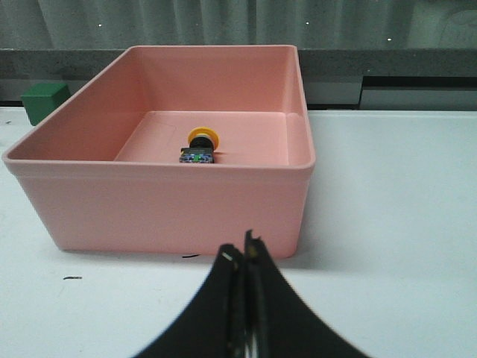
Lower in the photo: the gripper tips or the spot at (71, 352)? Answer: the spot at (71, 352)
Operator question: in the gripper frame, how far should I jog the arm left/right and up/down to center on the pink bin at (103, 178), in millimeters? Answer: 105 left / 34 down
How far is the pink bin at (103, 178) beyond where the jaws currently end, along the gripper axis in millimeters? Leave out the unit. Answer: 162
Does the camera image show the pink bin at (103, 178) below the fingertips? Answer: no
